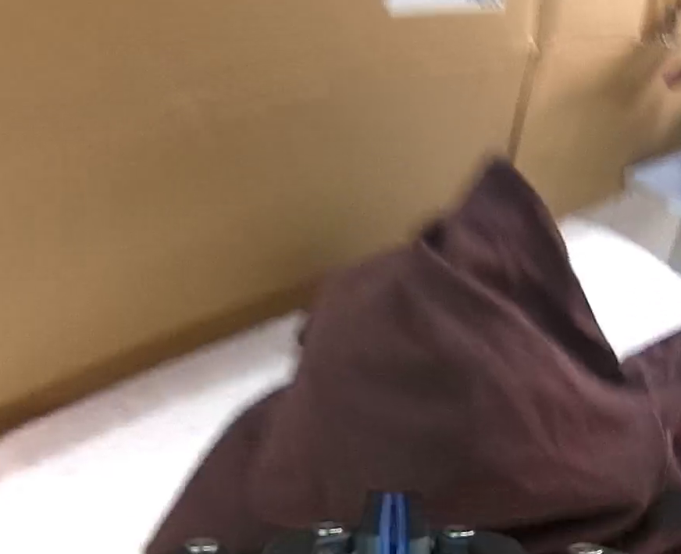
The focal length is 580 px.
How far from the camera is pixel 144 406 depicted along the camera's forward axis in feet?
1.053

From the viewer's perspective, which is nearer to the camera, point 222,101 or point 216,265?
point 222,101

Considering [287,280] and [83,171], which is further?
[287,280]

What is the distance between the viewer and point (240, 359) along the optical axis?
0.349 meters

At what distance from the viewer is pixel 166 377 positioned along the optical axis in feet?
1.115

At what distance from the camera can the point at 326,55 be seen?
27.3cm

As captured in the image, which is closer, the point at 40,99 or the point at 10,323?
the point at 40,99

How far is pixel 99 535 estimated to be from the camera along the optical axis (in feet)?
0.829

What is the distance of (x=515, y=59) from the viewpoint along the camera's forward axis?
0.331 meters

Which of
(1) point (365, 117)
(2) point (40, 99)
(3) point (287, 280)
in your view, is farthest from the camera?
(3) point (287, 280)

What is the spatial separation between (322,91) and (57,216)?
0.143 meters

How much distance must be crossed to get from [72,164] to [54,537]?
183 millimetres

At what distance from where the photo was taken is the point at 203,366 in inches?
13.62

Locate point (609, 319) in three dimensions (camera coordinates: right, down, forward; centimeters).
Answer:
(17.4, 2.4, 35.0)

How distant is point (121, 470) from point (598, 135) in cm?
41.5

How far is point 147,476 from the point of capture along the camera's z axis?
281 mm

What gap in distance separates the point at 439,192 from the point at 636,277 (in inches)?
6.24

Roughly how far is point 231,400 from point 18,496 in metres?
0.138

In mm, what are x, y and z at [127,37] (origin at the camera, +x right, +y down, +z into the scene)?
(-91, -104, 222)

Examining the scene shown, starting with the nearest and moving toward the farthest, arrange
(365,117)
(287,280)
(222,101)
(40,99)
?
(40,99) < (222,101) < (365,117) < (287,280)

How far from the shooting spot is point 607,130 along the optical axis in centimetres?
43.1

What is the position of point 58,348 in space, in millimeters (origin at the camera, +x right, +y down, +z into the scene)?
(-159, 35, 298)
